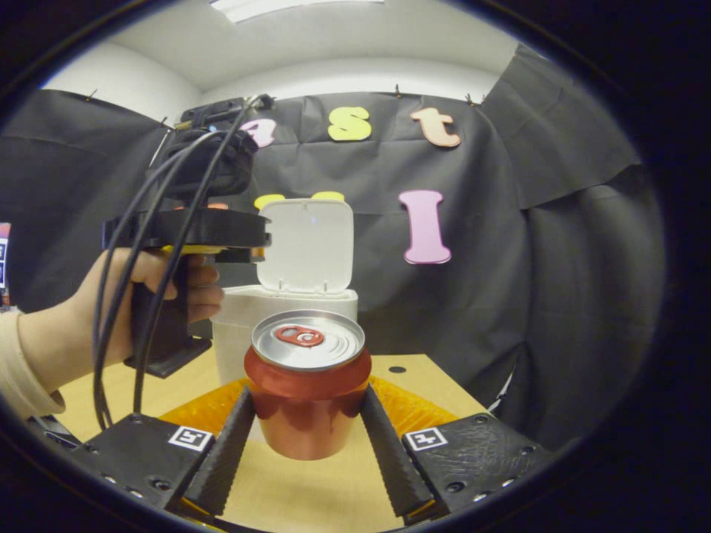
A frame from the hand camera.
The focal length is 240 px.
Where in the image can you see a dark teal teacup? I can't answer that: there isn't a dark teal teacup in the photo.
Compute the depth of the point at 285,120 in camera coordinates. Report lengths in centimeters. 92.4 centimetres
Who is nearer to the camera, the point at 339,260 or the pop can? the pop can
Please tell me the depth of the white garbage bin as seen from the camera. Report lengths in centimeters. 26.4 centimetres
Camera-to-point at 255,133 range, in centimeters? 90.8 centimetres
